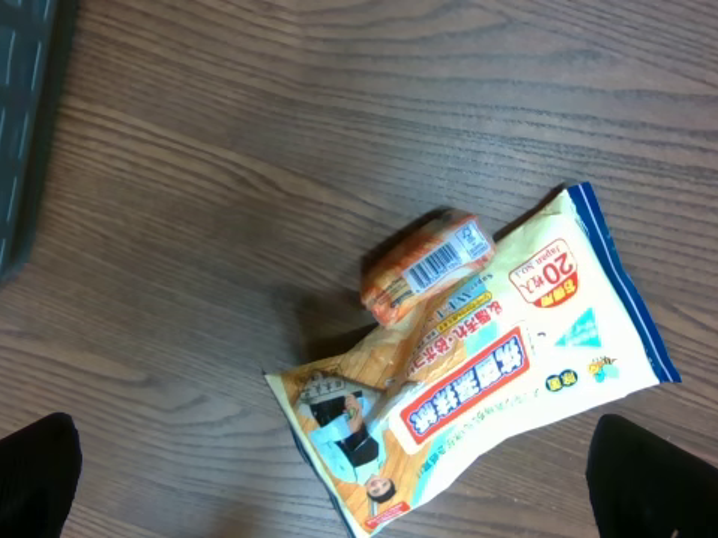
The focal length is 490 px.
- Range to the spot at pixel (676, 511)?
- That's 6.8 cm.
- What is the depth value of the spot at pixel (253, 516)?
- Roughly 34.4 cm.
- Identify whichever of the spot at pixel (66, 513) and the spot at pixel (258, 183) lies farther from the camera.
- The spot at pixel (258, 183), I'd say.
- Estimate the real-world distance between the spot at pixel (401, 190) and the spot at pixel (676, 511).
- That's roughly 24.8 cm.
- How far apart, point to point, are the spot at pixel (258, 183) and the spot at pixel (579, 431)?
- ~26.6 cm
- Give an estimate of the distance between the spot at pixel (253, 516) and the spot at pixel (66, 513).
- Best guess: 28.8 cm.
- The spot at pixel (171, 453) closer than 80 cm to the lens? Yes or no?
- yes
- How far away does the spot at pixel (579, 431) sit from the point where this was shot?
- 33.1 cm or so.
